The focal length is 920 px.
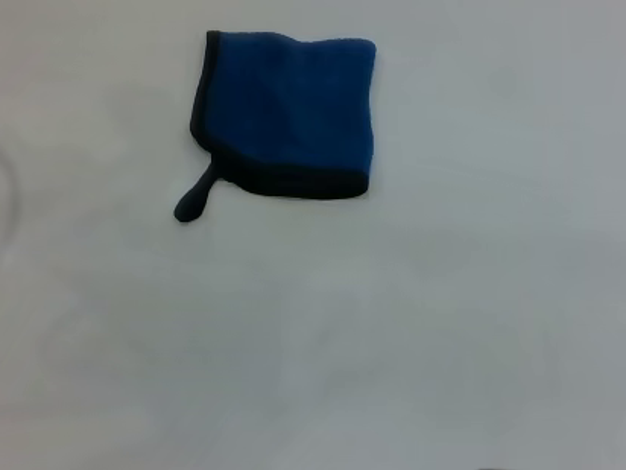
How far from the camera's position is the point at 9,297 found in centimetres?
52.9

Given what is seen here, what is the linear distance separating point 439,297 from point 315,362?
0.269 feet

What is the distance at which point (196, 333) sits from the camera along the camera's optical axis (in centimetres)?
51.5

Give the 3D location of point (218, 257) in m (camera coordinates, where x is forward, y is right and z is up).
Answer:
(0.542, -0.056, -0.013)

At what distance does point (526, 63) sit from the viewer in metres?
0.62

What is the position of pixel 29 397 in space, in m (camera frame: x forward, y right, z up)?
(0.496, -0.151, -0.087)

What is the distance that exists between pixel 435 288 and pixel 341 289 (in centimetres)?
5.4

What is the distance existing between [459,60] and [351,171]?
0.400 ft

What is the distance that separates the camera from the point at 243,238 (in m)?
0.55

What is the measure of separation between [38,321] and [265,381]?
133mm

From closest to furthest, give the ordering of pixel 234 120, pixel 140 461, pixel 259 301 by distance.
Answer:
pixel 140 461 < pixel 259 301 < pixel 234 120

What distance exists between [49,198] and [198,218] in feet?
0.30

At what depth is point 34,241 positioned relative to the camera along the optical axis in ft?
1.80

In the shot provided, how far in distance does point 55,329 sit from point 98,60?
0.654 ft

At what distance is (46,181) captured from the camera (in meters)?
0.57

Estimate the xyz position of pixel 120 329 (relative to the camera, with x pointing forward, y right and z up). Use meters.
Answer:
(0.517, -0.107, -0.053)

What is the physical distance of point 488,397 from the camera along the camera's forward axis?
19.38 inches

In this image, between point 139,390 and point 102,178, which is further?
point 102,178

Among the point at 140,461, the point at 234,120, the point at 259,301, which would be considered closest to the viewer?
the point at 140,461

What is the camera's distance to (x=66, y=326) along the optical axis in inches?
20.43

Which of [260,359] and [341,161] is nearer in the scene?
[260,359]

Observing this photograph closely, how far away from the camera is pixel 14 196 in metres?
0.57

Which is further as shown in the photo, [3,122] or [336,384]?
[3,122]
